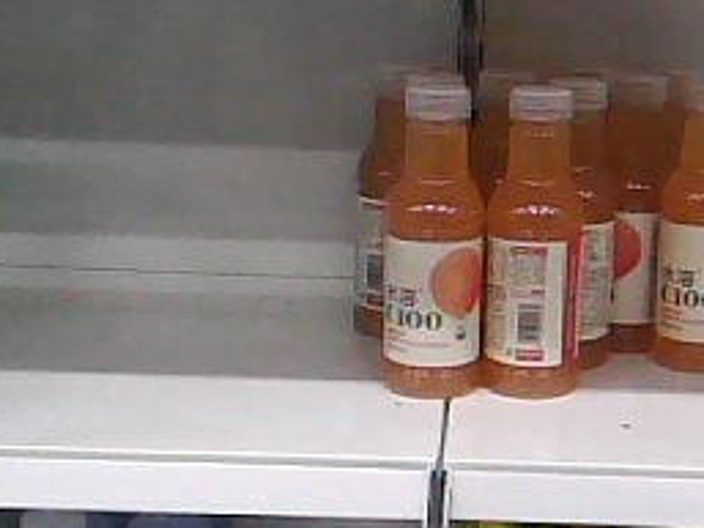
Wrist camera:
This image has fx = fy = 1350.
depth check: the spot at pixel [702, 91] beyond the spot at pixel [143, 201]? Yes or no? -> no
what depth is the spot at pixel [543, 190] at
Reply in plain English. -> The depth of the spot at pixel [543, 190] is 846 mm.
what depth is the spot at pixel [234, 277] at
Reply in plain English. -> From where the picture was taken, the spot at pixel [234, 277] is about 1107 mm away.
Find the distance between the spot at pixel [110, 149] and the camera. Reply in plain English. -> The spot at pixel [110, 149] is at a depth of 1102 mm.
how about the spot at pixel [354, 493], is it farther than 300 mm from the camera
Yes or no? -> yes
